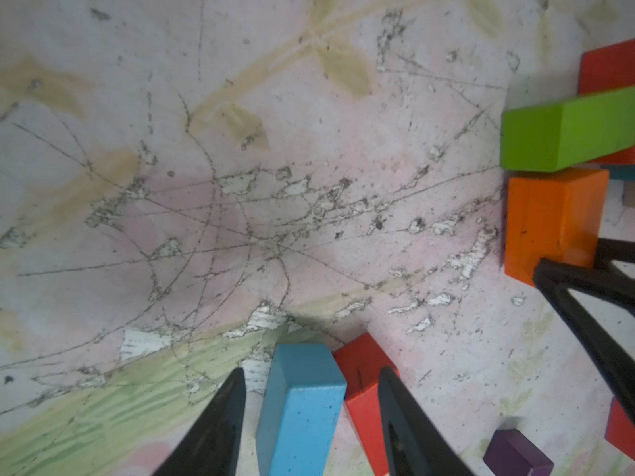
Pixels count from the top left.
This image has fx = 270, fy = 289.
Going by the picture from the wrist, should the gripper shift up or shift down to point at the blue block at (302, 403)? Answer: It's down.
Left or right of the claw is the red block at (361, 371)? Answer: Right, that's it.
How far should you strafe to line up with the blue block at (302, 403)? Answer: Roughly 0.2 inches left for the blue block at (302, 403).
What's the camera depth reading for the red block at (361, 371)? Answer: Its depth is about 5.2 inches.
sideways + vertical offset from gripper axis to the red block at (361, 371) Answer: The alignment correction needed for the red block at (361, 371) in gripper coordinates is 0.9 inches right and 1.1 inches down.
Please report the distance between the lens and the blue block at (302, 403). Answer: Roughly 4.5 inches from the viewpoint.
